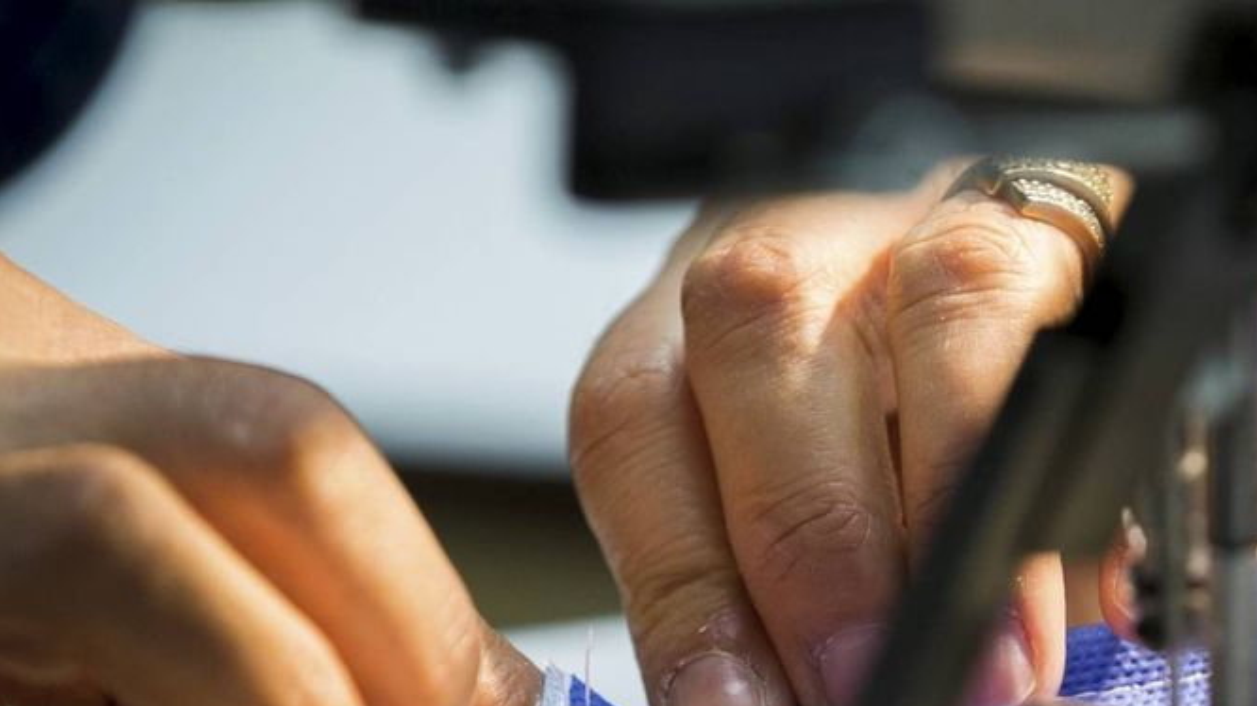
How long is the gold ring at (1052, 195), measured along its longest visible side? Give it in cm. 1.9 centimeters
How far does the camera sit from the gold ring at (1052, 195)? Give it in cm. 37.9 centimeters
